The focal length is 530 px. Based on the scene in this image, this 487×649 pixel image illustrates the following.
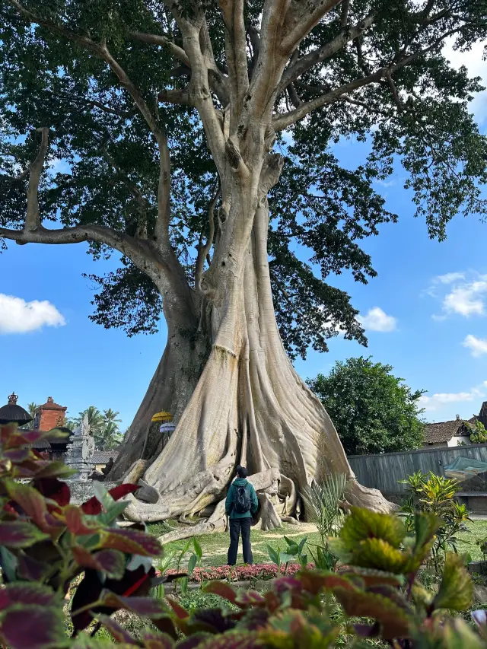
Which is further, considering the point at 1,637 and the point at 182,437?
the point at 182,437

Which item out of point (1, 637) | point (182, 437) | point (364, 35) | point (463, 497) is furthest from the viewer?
point (364, 35)

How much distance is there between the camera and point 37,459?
97cm

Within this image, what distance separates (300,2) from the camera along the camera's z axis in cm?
938

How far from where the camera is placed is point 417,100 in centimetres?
1370

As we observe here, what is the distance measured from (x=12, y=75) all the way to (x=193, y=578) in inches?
474

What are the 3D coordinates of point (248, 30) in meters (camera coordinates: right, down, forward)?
(0.12, -7.20, 13.05)

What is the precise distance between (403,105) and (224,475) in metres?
10.4

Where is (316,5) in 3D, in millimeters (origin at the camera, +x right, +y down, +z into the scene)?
(1198, -5254, 8773)

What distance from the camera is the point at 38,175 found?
12.5 metres

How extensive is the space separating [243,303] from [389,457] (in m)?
6.15

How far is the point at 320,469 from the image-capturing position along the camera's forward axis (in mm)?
10078

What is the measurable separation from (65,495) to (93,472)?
12.6m

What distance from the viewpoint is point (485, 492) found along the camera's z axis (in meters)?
11.3

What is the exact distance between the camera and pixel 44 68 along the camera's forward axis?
11539mm

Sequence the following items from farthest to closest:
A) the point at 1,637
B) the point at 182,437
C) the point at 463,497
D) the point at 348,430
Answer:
the point at 348,430
the point at 463,497
the point at 182,437
the point at 1,637

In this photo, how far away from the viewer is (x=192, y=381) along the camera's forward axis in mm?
11281

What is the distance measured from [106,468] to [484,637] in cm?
1294

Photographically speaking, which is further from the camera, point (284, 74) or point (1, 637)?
point (284, 74)

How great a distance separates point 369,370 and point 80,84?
13272 millimetres

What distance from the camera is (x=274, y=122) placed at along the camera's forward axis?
11.3 m

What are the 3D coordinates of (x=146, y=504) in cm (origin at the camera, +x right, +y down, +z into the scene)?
(-142, 264, 778)

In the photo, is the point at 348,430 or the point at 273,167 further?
the point at 348,430
